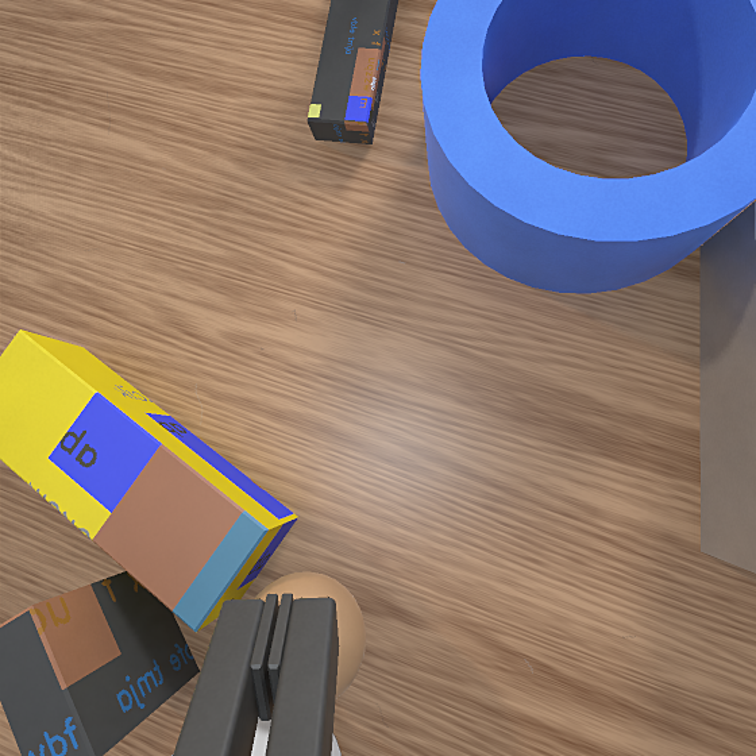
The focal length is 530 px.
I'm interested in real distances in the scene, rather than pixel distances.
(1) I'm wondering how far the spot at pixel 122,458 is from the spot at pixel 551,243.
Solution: 0.149 meters
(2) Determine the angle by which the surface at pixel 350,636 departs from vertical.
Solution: 26°
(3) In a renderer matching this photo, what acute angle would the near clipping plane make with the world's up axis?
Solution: 79°
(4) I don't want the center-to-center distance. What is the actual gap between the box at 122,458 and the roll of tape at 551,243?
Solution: 0.115 meters
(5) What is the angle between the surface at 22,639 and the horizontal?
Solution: 0°
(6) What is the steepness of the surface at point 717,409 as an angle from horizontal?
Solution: 90°
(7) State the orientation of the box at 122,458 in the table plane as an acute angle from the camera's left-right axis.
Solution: 36°
